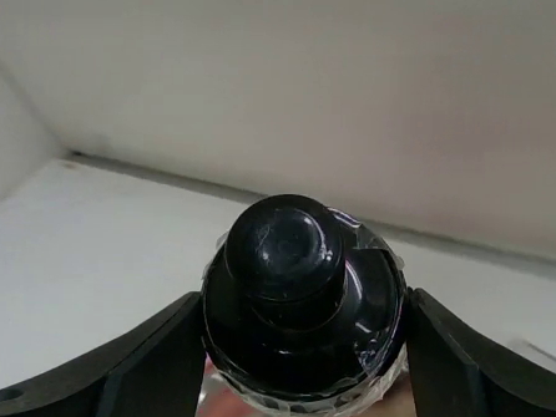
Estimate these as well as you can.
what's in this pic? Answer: A gripper holding an object with a glossy black top, seen end-on in front of plain pale surfaces.
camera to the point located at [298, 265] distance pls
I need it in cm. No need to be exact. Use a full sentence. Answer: Looking through the camera, the point located at [298, 265] is about 11 centimetres away.
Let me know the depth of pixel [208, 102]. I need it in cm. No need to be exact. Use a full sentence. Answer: The distance between the lens and pixel [208, 102] is 56 centimetres.
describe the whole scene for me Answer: A round, shiny black cap with a raised knob is held between two dark gripper fingers, with crinkled clear plastic around its rim. Behind it is a plain white surface meeting a pale upright panel. Some reddish color shows just below the cap.
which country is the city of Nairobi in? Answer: Kenya
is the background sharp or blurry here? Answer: The background is soft and blurry, with little detail on the pale surfaces.
